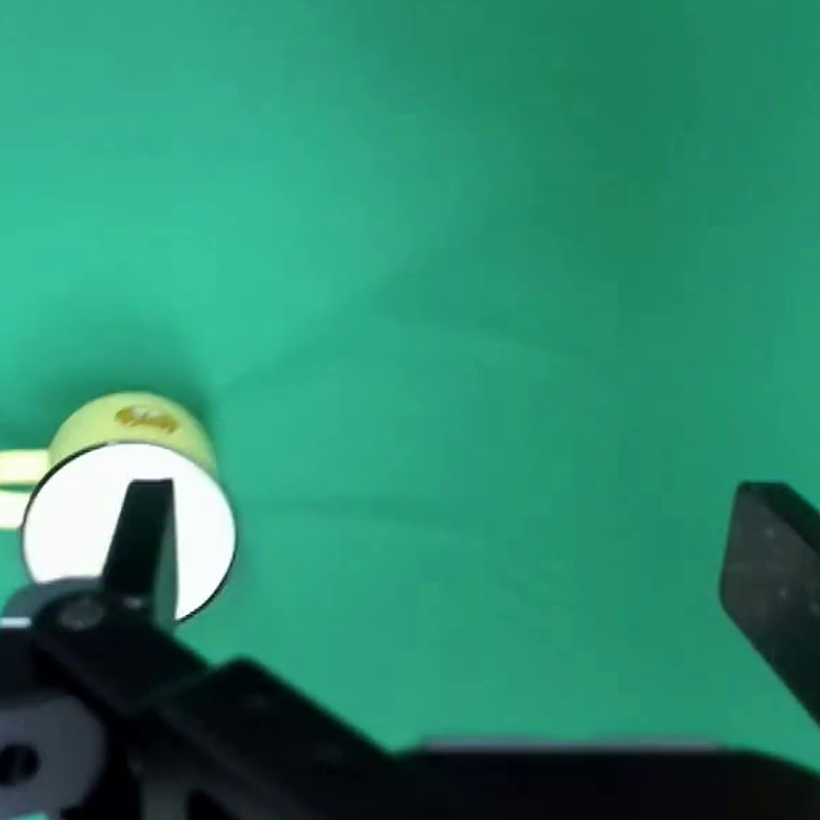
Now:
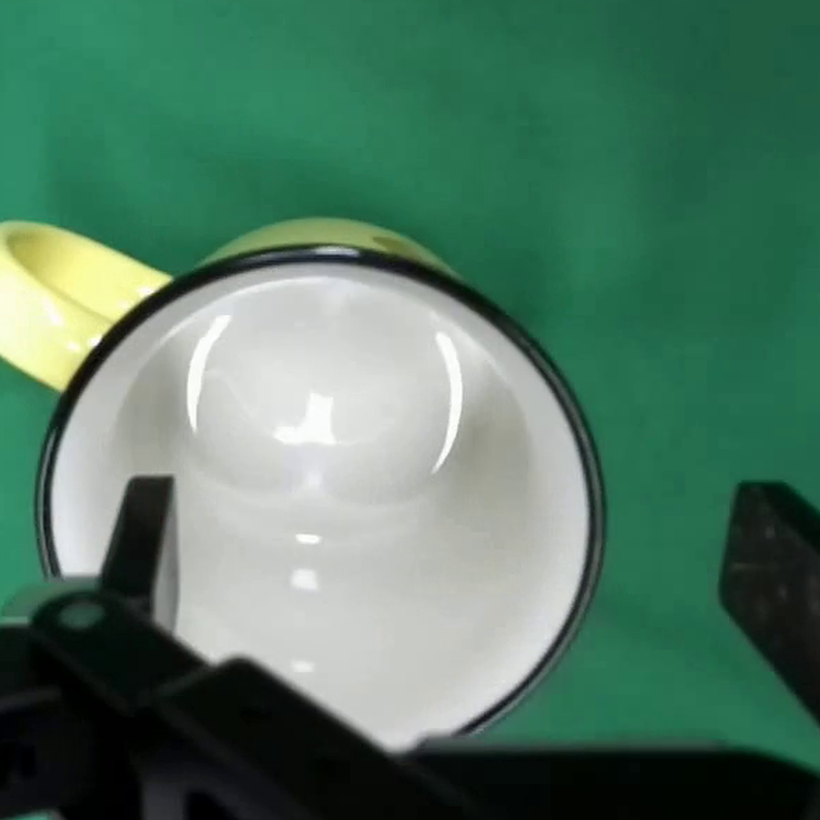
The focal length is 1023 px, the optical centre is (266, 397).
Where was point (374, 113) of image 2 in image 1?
[105, 337]
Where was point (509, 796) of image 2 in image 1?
on the gripper
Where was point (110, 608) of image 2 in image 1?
on the gripper
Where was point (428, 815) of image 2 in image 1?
on the gripper
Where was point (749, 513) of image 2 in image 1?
on the gripper
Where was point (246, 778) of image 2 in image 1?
on the gripper
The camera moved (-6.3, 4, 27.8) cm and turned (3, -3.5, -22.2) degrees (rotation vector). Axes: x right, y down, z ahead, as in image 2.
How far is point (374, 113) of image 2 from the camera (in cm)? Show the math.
Same point in image 1: (105, 337)
Lens distortion: small
With the camera's turn undone = (105, 337) rotated by (-3, 3.5, 22.2) degrees = (191, 346)
Disparity in y = 346 − 113 = 233 px
Pixels from centre = 346 − 397 = -51 px
Depth = (focal length × move down − pixels from centre × move ahead) ÷ disparity = (1023 × 4 − (-51) × 27.8) ÷ 233 = (4092 − (-1417.8)) ÷ 233 = 5509.8 ÷ 233 = 23.6 cm
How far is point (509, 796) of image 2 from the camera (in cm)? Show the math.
Same point in image 1: it moves with the camera, so can't triangulate
Estimated depth ≈ 8.7 cm
